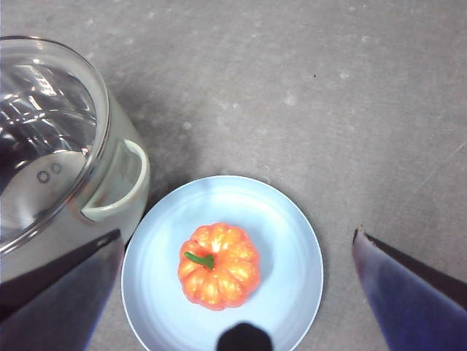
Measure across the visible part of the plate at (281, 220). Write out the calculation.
True size ≈ 16.3 cm
Edges: (222, 175), (222, 333)
Apparent size = 333 − 175 = 158 px
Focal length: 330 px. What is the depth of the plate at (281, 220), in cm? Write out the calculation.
Distance = focal length × true size ÷ apparent size = 330 × 16.3 ÷ 158 = 34.0 cm
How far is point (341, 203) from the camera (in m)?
0.381
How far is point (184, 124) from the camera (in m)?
0.443
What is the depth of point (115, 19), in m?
0.550
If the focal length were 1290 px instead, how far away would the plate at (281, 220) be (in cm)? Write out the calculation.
Distance = focal length × true size ÷ apparent size = 1290 × 16.3 ÷ 158 = 133.1 cm
